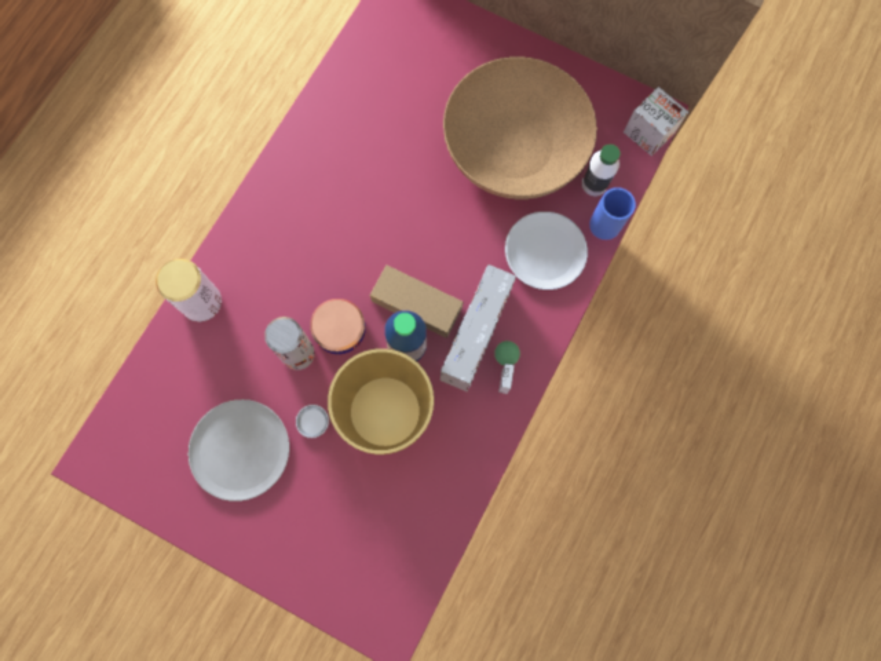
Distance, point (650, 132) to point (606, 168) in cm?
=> 12.7
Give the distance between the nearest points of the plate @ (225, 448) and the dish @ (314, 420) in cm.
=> 1.7
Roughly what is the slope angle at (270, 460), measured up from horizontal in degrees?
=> 1
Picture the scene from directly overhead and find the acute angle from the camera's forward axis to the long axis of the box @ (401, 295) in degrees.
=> 68
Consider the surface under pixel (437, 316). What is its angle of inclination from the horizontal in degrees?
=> 0
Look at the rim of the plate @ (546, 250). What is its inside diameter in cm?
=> 12.9
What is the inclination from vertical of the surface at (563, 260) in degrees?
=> 90
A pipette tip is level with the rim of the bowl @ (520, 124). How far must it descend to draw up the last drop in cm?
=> 6.5
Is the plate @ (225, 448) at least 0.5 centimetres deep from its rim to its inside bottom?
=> yes
